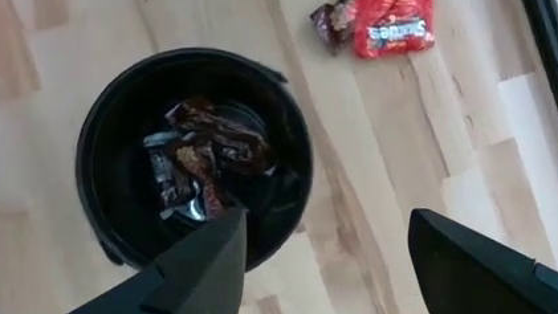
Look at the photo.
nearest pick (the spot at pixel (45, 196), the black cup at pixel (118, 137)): black cup at pixel (118, 137)
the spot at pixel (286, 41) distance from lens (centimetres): 39.3
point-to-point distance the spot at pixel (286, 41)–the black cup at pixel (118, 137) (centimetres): 17.1
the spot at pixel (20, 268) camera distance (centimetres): 37.2
